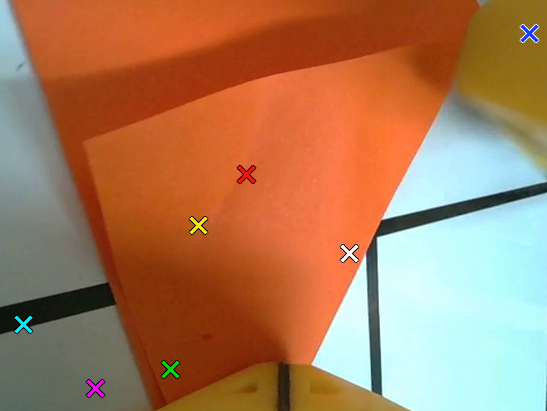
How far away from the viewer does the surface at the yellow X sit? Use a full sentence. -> The picture puts the surface at the yellow X at a depth of 7.8 cm.
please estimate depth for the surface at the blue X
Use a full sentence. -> From the lens, the surface at the blue X is about 6.6 cm away.
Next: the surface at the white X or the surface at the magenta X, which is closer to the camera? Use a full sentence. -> Of the surface at the white X and the surface at the magenta X, the lower depth value goes to the surface at the magenta X.
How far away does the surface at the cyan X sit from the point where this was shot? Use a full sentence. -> The distance from the camera to the surface at the cyan X is 6.7 cm.
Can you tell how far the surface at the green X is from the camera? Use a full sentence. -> The camera sees the surface at the green X at a depth of 7.9 cm.
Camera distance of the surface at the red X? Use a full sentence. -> From the viewpoint of this photo, the surface at the red X is 8.1 cm away.
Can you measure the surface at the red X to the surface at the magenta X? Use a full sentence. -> Measured point to point, the surface at the red X and the surface at the magenta X are 4.4 cm apart.
